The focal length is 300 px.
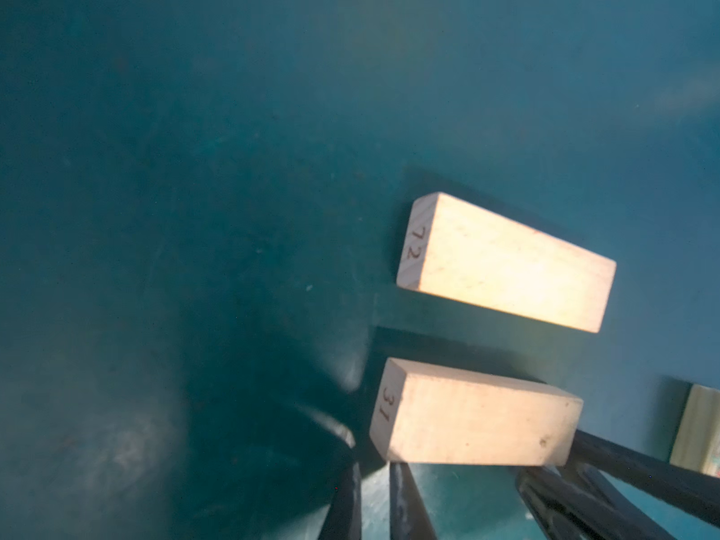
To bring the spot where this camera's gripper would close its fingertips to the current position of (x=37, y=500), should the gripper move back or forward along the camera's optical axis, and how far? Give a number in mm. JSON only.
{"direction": "back", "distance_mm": 21}

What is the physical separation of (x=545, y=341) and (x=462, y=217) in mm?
67

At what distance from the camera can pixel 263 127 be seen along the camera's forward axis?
0.079 metres

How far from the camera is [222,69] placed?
0.075m

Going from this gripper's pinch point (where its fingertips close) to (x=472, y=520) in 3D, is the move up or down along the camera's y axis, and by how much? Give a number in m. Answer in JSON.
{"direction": "down", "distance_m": 0.031}

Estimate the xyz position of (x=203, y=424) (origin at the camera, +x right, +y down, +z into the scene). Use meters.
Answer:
(-0.040, 0.038, 0.078)

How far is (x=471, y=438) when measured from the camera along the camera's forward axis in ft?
0.276

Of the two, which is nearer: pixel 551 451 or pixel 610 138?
pixel 551 451

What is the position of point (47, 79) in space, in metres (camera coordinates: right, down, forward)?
(-0.061, -0.035, 0.066)

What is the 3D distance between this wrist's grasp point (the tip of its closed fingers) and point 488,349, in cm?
5.5

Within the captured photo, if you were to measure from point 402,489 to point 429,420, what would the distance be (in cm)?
1.7

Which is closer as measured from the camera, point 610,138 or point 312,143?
point 312,143

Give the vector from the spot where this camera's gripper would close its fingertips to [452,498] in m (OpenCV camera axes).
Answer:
(0.031, 0.020, 0.014)

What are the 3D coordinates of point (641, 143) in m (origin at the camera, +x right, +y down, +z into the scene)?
(0.113, -0.047, 0.121)

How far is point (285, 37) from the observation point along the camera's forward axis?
0.079m

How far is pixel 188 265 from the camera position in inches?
2.96

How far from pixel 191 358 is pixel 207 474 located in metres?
0.030

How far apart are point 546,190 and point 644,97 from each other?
59 millimetres

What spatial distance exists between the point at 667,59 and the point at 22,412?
0.750 feet

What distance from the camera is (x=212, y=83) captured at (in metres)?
0.075

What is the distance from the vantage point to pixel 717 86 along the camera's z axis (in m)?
0.132

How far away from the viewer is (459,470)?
104 millimetres

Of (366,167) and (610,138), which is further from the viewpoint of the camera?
(610,138)

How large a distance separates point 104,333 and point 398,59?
98 millimetres

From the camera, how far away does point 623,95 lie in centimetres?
11.6
